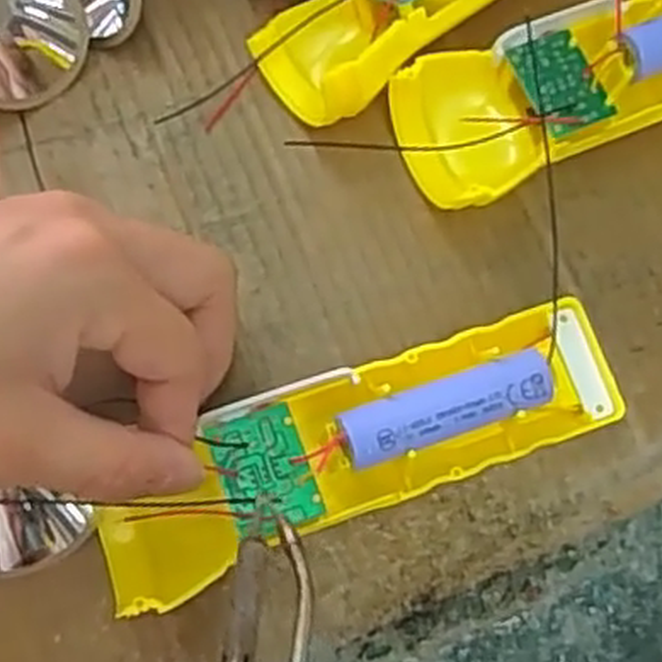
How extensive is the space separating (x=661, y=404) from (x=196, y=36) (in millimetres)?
200

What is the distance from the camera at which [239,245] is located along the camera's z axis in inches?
12.58

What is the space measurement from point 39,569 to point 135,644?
36 millimetres

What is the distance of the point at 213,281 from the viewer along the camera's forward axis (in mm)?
265

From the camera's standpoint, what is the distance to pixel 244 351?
0.311m

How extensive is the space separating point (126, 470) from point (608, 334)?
16.1cm

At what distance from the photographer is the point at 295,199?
0.326 meters

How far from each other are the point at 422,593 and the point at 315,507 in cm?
4.7

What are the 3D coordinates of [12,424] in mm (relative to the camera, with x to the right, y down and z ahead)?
(-75, 22, 232)

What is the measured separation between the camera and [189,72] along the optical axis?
338 mm

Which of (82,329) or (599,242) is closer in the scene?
(82,329)

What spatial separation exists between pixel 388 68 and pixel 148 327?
0.122 metres

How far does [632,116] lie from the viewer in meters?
0.308

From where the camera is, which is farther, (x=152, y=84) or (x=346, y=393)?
(x=152, y=84)

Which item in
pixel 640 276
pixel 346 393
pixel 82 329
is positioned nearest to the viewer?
pixel 82 329

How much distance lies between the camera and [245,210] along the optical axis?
0.324 m

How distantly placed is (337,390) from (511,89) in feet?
0.386

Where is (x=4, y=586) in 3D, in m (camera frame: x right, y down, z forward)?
(-0.096, 0.075, 0.289)

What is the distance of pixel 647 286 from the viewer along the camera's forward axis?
1.037ft

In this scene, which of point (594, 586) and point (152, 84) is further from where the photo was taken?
point (152, 84)

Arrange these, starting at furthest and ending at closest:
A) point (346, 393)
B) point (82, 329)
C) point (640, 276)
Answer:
point (640, 276) > point (346, 393) > point (82, 329)

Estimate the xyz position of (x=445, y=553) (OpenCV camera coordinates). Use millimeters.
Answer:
(35, 69, 295)

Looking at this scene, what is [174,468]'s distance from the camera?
0.260m
